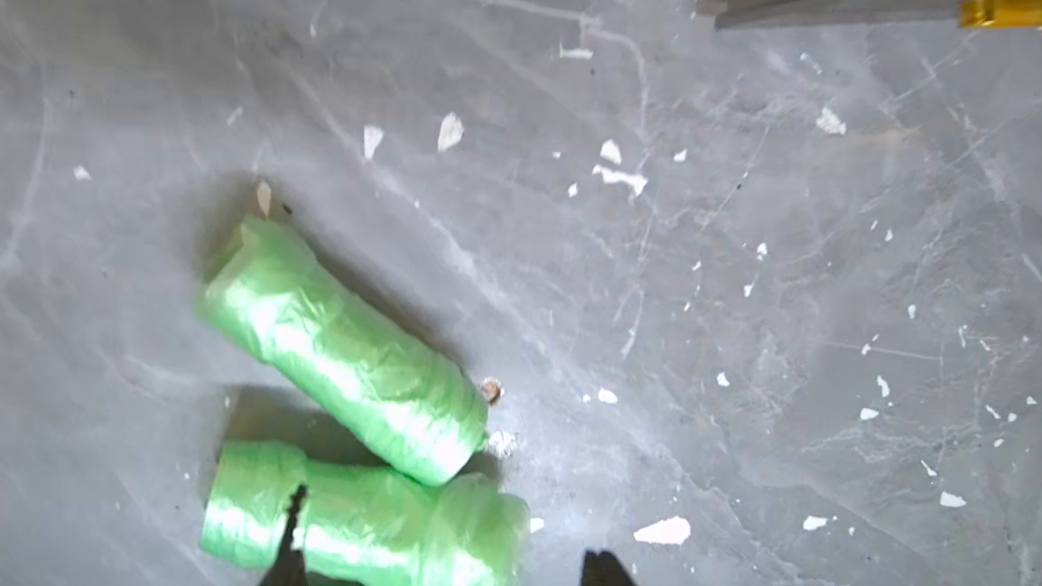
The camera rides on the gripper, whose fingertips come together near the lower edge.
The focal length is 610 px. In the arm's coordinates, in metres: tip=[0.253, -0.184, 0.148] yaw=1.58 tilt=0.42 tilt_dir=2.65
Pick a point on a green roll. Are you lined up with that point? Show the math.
Green roll: pixel (387, 386)
Where the gripper would land: (369, 372)
Offset right in the picture ≈ 0.006 m
Offset up in the picture ≈ -0.005 m
Picture right, in the arm's axes = (cos(yaw), sin(yaw)) = (cos(1.58), sin(1.58)) = (-0.009, 1.000)
Picture up, in the arm's axes = (-sin(yaw), cos(yaw)) = (-1.000, -0.009)
Move = offset right × picture right + offset up × picture up = 0.006 × (-0.009, 1.000) + (-0.005) × (-1.000, -0.009) = (0.005, 0.006) m
Goal = tip + move = (0.253, -0.184) + (0.005, 0.006) = (0.258, -0.178) m
Length of the move = √(0.005² + 0.006²) = 0.008 m
Lined up (within 0.02 m)? 0.008 < 0.02, so yes
